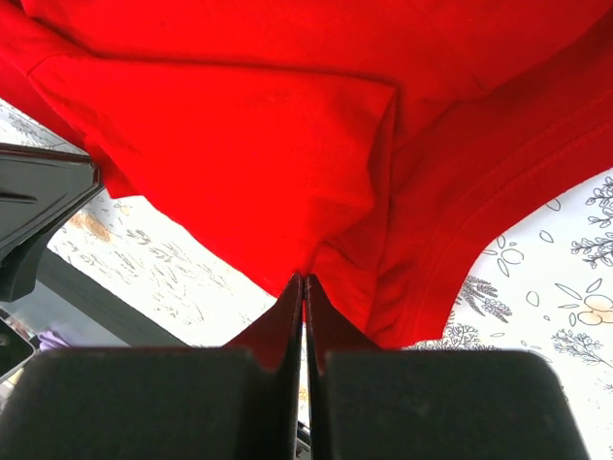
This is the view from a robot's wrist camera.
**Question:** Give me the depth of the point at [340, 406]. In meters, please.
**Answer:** 0.030 meters.

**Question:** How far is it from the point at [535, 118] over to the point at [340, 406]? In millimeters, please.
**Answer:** 121 millimeters.

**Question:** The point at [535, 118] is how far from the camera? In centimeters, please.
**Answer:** 11.7 centimeters.

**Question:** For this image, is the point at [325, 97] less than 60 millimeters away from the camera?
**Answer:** No.

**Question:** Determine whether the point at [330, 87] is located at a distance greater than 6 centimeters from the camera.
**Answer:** Yes.

